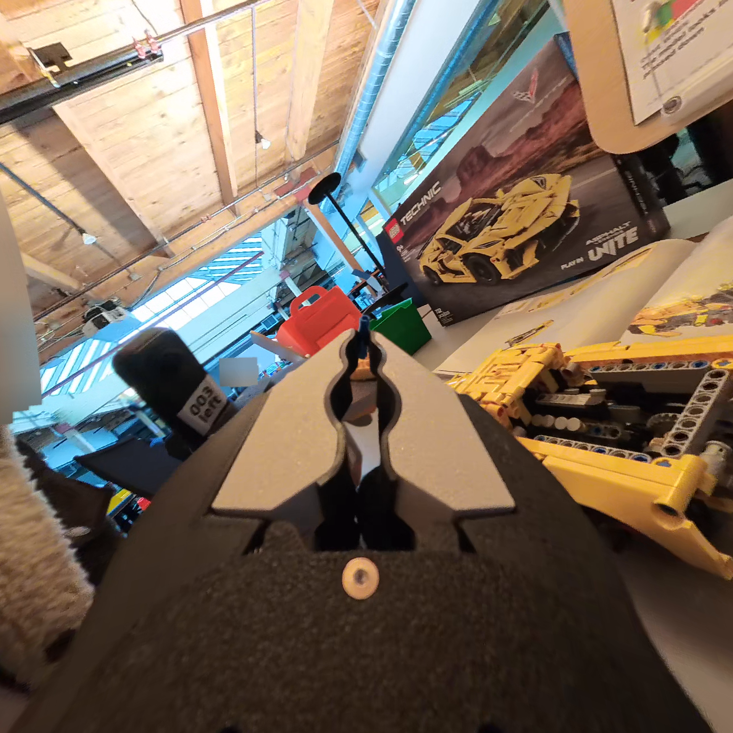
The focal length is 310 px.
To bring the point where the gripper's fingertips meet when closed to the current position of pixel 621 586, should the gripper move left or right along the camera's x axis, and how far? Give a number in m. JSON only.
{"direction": "right", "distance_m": 0.044}

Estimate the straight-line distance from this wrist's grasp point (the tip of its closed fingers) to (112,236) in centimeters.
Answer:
523.4

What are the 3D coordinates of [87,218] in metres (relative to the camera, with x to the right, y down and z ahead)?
(-3.148, -1.666, 3.472)

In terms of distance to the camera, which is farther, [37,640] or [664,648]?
[37,640]

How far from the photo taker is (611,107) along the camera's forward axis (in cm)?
31.0

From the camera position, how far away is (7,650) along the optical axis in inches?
6.73

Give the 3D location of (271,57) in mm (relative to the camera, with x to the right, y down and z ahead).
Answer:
(-1022, -3334, 3314)

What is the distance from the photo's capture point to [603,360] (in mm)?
191

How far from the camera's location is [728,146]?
103.2 cm

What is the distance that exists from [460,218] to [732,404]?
0.473 meters

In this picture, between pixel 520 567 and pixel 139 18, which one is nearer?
pixel 520 567

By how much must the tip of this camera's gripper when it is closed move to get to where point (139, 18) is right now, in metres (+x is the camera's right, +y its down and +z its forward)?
(-1.662, -2.529, 2.097)

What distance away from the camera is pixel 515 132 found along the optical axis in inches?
15.80

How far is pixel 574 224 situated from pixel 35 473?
0.641m

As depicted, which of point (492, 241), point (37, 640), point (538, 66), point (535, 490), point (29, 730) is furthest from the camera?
point (492, 241)

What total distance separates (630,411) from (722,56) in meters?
0.303

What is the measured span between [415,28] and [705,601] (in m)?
5.251

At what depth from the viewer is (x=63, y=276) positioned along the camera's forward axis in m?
3.769

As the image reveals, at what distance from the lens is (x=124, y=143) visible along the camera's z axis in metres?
3.003

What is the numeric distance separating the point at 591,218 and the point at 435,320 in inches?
17.97

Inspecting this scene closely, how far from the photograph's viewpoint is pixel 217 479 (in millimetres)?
70

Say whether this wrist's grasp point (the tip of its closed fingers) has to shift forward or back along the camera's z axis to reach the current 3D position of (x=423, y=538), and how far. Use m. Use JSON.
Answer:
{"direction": "back", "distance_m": 0.094}

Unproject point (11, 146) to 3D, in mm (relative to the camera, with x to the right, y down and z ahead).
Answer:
(-2801, -1732, 2425)

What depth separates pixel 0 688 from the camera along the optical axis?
17.0 cm

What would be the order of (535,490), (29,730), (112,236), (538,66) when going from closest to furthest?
(29,730) < (535,490) < (538,66) < (112,236)

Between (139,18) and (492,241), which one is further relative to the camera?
(139,18)

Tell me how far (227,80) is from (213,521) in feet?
14.857
